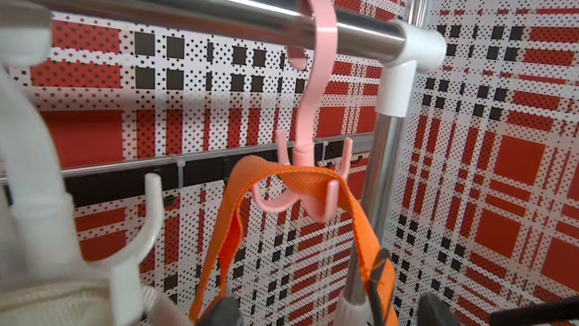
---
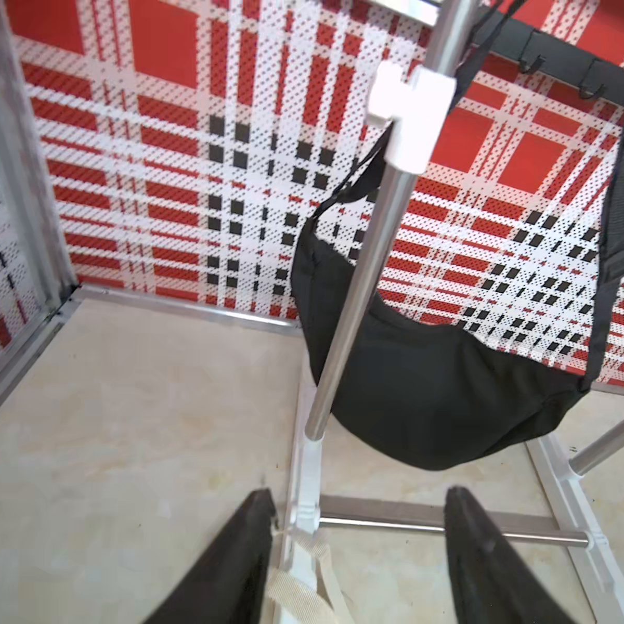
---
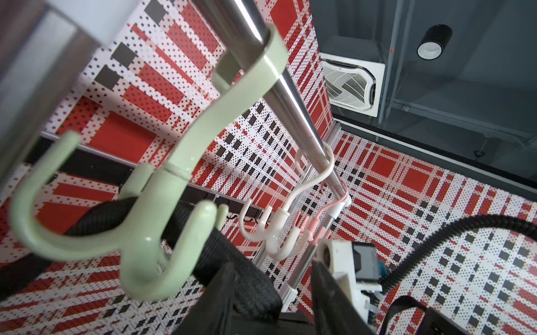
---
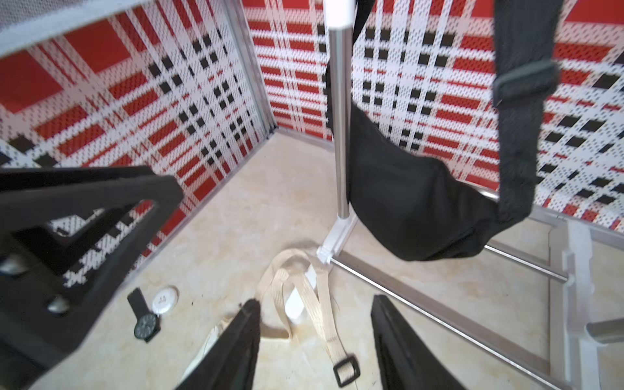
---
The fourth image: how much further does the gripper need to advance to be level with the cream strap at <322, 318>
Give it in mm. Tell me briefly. 186mm ahead.
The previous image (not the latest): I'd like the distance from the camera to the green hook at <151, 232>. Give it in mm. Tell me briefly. About 84mm from the camera.
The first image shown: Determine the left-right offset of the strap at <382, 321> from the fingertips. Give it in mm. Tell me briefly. 28mm to the right, approximately.
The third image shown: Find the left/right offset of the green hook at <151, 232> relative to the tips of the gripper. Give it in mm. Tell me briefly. It's 54mm to the left.
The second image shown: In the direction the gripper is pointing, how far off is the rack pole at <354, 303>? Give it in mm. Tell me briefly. 198mm along the approach axis.
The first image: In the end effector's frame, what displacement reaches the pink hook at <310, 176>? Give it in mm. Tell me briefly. 8mm to the left, 6mm up and 67mm forward.
